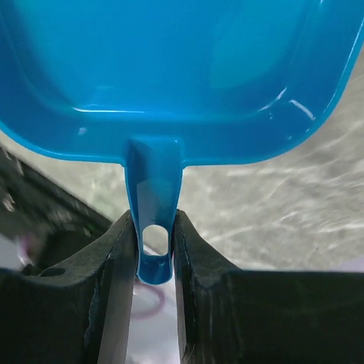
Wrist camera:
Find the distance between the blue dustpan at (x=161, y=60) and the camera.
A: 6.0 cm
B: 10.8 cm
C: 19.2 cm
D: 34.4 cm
B: 10.8 cm
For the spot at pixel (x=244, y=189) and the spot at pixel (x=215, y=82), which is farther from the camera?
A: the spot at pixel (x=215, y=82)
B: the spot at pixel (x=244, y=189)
B: the spot at pixel (x=244, y=189)
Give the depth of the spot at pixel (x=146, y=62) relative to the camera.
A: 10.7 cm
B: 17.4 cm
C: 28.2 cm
A: 10.7 cm
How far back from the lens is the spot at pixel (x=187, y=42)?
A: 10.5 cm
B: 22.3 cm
A: 10.5 cm
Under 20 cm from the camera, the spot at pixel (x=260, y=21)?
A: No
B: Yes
B: Yes
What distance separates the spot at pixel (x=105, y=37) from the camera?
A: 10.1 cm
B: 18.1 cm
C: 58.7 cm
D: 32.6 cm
A: 10.1 cm
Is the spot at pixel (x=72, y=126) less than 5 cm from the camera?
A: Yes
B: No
B: No
